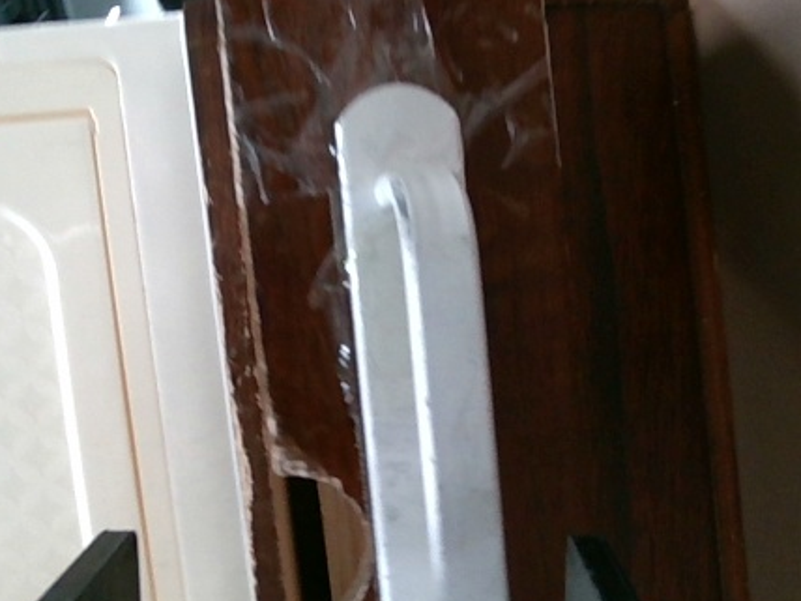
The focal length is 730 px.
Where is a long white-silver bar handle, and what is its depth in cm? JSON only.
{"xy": [423, 414], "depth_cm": 14.1}
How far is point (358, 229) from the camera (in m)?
0.144
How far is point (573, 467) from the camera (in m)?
0.198
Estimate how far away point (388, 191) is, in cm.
14.2
